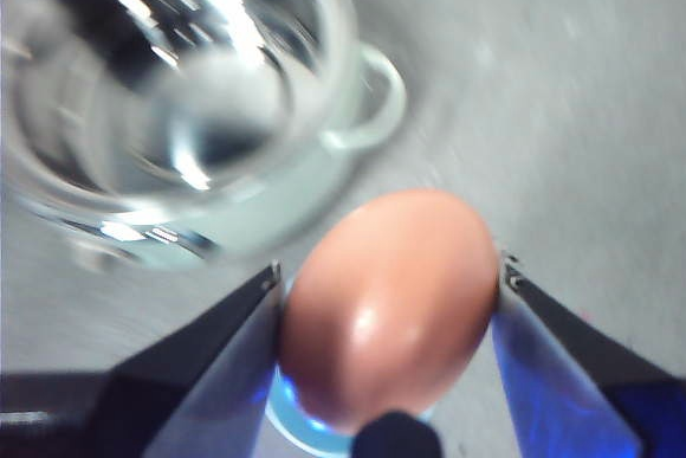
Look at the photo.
### Quick one: depth of the egg seen at (393, 298)?
a: 103 mm b: 47 mm c: 154 mm d: 70 mm
a

### I'm about to grab the egg seen at (393, 298). How wide is it?
a: 25 mm b: 10 mm c: 41 mm d: 16 mm
c

